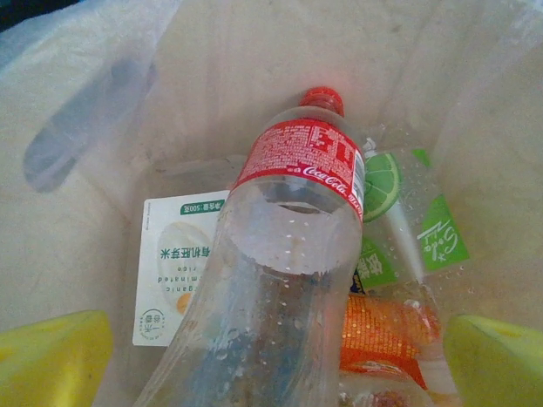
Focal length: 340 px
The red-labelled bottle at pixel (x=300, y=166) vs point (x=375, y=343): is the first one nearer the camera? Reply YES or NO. YES.
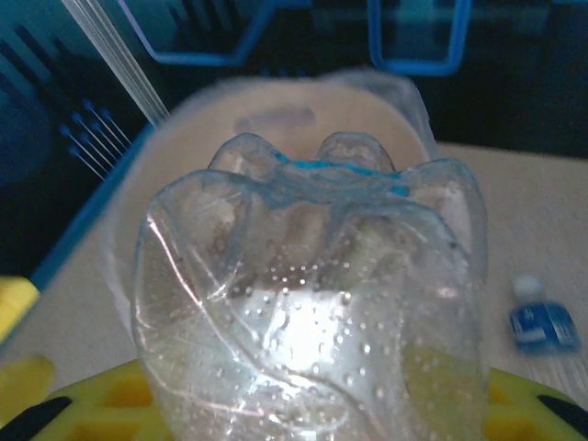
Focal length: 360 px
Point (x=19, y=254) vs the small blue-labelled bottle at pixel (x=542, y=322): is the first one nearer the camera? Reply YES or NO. NO.
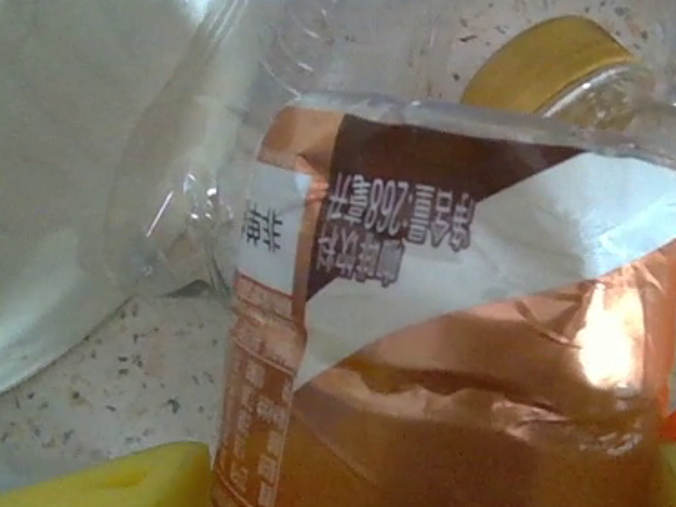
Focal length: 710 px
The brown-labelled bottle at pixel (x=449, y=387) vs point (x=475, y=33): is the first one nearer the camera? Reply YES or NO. YES.
